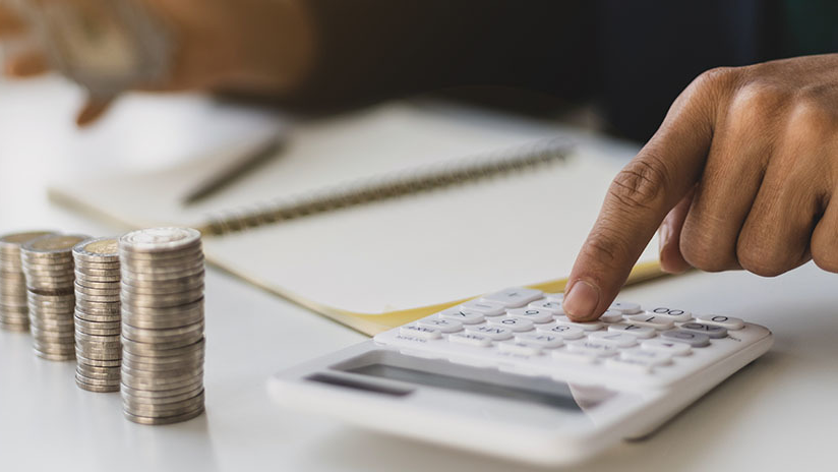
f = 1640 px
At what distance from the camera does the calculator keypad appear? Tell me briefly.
I'd estimate 20.1 in.
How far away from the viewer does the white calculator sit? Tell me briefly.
19.3 in, roughly.
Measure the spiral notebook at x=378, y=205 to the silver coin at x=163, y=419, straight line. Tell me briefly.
About 10.8 in, straight-line.
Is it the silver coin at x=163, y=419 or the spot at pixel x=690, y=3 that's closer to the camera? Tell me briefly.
Looks like the silver coin at x=163, y=419.
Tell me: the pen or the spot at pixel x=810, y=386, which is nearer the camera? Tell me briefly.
The spot at pixel x=810, y=386 is nearer the lens.
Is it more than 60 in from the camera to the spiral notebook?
nope
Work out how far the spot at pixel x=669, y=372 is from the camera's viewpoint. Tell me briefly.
19.1 in from the camera.
